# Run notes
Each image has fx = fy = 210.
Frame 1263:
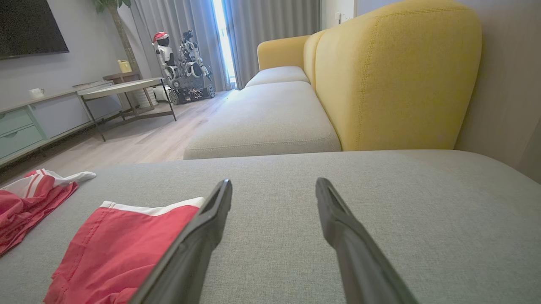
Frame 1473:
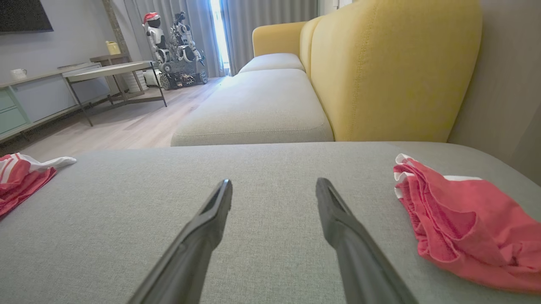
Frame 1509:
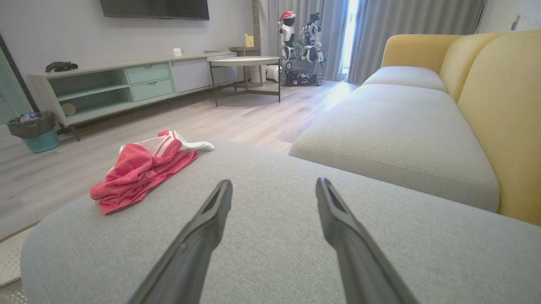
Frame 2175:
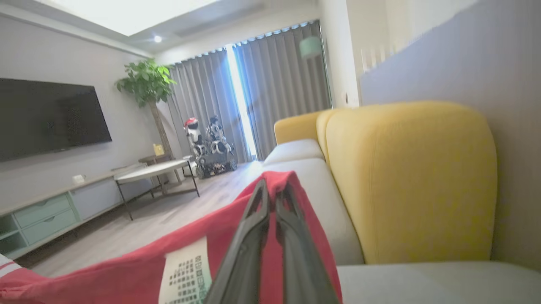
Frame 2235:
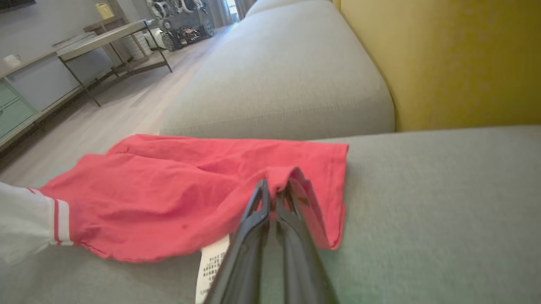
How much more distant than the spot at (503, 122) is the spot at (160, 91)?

Around 1.39m

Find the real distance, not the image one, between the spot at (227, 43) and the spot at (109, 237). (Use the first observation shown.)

Around 3.88m

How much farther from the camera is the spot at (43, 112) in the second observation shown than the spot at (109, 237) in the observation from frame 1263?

1.51m

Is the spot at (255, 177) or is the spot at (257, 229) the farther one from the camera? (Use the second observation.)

The spot at (255, 177)

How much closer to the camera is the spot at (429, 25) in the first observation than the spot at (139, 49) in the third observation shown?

1.64m

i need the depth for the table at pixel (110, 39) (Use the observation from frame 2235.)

Around 1.54m

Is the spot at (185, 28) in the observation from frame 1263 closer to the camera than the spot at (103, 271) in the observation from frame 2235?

No

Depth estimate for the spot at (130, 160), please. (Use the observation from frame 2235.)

Around 0.31m

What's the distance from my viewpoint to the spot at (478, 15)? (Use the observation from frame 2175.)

Around 0.43m

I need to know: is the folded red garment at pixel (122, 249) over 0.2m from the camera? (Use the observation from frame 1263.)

Yes

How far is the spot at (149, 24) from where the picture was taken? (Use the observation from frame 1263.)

Around 3.32m

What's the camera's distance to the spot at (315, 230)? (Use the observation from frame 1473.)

Around 0.26m

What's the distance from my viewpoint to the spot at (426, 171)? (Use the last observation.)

Around 0.21m

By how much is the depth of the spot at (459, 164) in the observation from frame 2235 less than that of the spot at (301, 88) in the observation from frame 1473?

0.80m

